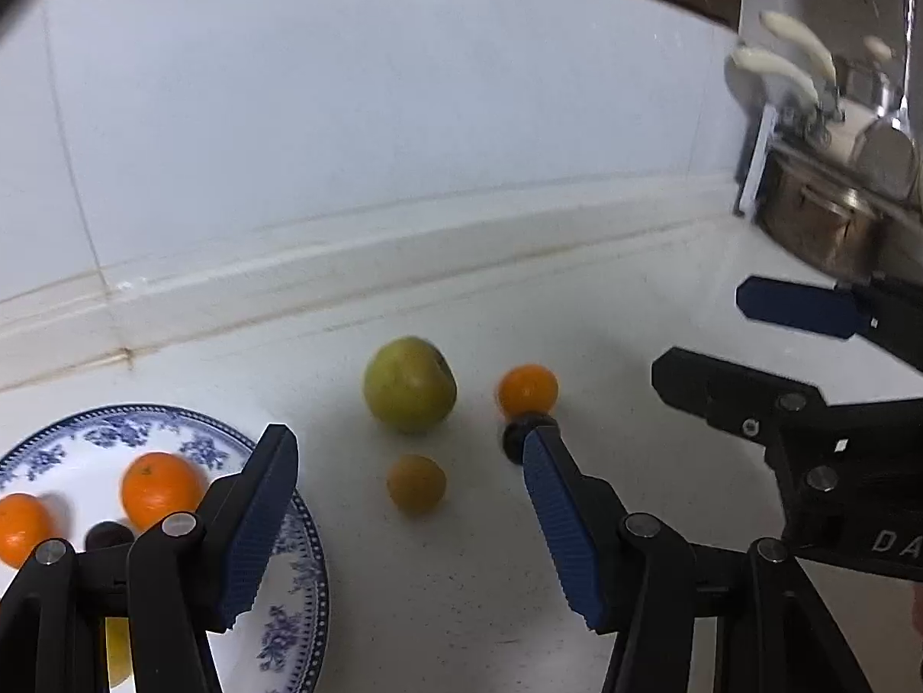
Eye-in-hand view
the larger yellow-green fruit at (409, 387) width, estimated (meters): 0.045
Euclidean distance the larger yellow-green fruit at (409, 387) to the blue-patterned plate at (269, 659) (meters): 0.140
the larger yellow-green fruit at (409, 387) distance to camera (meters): 0.224
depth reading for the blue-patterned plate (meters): 0.139
